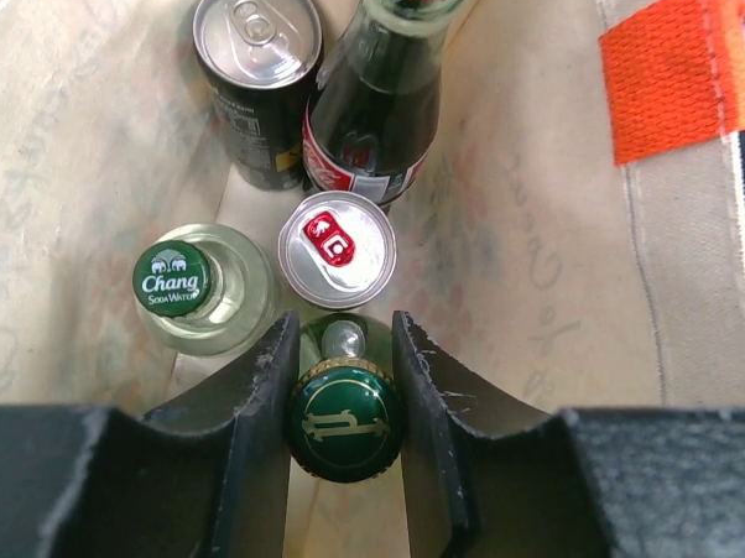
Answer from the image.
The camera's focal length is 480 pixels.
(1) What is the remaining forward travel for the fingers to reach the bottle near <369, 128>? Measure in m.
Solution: 0.070 m from the fingertips.
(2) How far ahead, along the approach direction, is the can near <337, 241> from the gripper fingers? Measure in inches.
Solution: That'd be 2.3 in.
